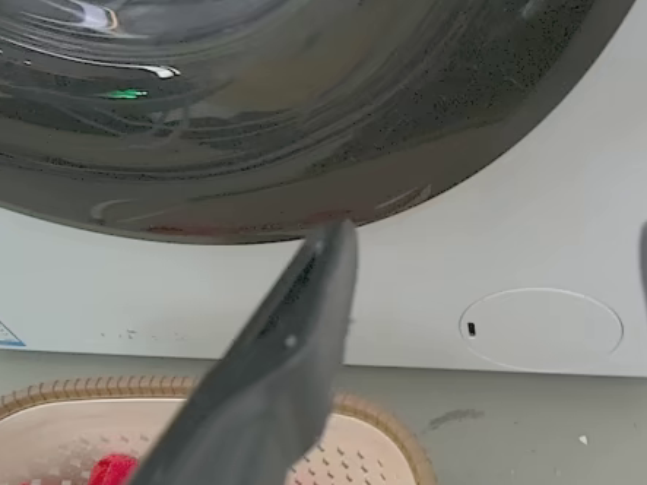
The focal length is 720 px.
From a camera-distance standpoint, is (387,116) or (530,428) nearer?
(387,116)

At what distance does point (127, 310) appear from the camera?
1.916 ft

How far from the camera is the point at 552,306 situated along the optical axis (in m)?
0.466

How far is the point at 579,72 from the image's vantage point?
0.258 m

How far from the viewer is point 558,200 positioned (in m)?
0.389

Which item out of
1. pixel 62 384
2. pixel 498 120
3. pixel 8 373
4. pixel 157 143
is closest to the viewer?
pixel 498 120

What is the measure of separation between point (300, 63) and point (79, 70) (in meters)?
0.114

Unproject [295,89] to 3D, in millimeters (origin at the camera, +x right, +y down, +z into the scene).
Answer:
(-12, -69, 328)

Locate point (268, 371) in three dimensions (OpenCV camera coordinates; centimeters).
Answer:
(-0.6, 1.5, 8.6)

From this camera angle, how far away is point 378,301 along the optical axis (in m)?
0.507

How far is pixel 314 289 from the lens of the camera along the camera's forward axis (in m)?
0.097

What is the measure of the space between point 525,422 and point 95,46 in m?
0.394

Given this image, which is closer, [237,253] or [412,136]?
[412,136]

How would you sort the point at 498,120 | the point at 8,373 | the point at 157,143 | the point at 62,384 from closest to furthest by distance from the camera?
the point at 498,120, the point at 157,143, the point at 62,384, the point at 8,373

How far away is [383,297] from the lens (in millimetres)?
500

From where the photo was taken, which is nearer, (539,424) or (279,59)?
(279,59)

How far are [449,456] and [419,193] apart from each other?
0.282 m

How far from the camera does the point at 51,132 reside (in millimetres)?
391

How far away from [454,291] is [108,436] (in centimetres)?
24.0

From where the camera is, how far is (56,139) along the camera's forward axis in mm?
393

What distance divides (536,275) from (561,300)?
0.031 metres

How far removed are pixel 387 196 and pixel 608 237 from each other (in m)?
0.150

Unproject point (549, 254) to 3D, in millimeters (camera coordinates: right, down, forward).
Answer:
(138, 8, 428)
